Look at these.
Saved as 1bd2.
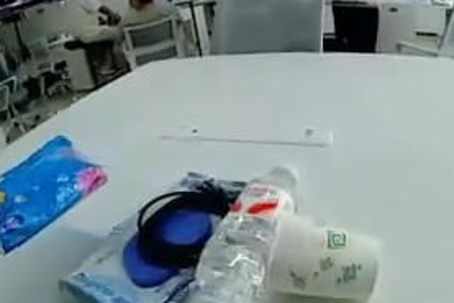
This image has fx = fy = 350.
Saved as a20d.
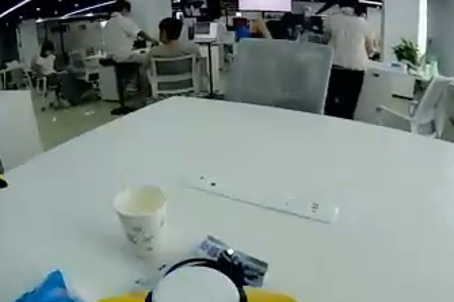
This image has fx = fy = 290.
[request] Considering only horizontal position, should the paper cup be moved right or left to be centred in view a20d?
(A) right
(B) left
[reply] (A)
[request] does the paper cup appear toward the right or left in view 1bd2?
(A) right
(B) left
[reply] (A)
